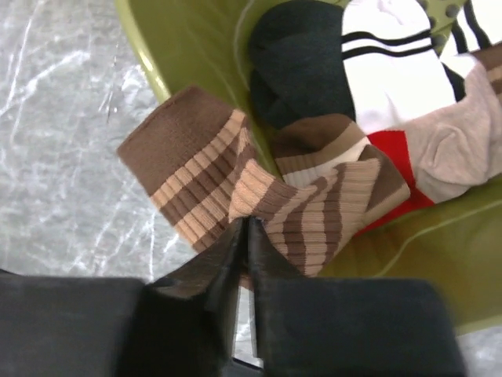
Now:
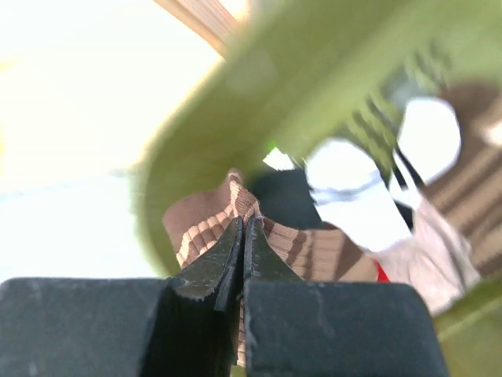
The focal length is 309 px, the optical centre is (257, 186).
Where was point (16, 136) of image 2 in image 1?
out of view
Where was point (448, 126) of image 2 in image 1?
out of view
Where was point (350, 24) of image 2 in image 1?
out of view
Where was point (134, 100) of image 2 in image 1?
out of view
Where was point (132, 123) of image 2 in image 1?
out of view
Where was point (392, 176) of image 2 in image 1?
[447, 33]
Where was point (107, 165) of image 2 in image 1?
out of view
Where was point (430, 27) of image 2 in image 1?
out of view
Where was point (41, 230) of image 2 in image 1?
out of view
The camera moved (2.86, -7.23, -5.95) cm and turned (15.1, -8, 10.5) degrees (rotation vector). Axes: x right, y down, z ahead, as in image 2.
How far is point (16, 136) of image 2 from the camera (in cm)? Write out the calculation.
Match in image 1: out of view, so can't triangulate
Depth by eye ≈ 57.4 cm
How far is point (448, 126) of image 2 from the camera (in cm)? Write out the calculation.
Match in image 1: out of view, so can't triangulate
Depth by eye ≈ 26.9 cm
